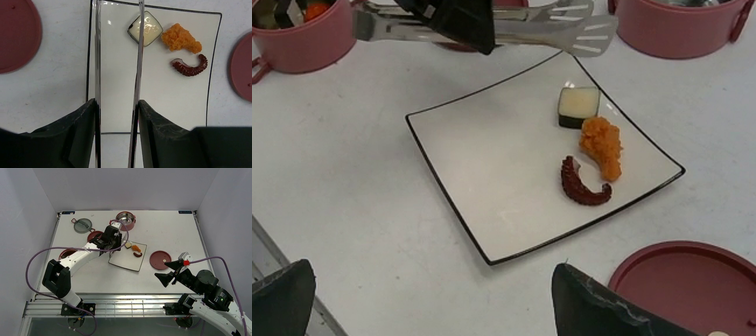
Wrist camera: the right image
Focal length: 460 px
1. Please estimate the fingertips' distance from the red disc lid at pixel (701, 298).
about 13.0 inches
